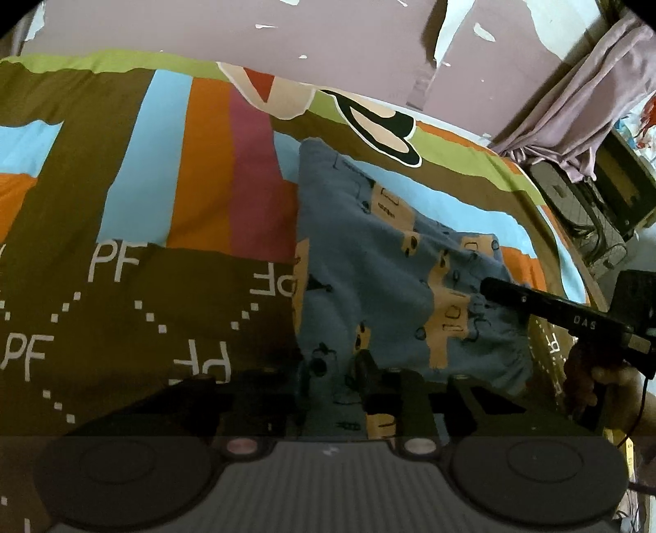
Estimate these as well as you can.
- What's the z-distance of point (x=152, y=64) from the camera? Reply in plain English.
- I'd estimate 19.9 centimeters.
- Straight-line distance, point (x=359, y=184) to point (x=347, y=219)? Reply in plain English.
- I get 4.6 centimeters.
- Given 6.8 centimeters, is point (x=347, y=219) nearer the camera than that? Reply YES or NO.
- NO
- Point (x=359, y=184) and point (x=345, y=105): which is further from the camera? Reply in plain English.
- It's point (x=345, y=105).
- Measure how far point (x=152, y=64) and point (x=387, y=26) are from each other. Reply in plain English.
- Around 31.3 centimeters.
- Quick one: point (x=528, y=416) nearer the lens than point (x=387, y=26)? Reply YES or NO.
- YES
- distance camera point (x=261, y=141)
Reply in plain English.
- Estimated at 22.6 centimeters.
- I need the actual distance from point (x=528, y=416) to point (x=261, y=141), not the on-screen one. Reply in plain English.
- approx 24.9 centimeters
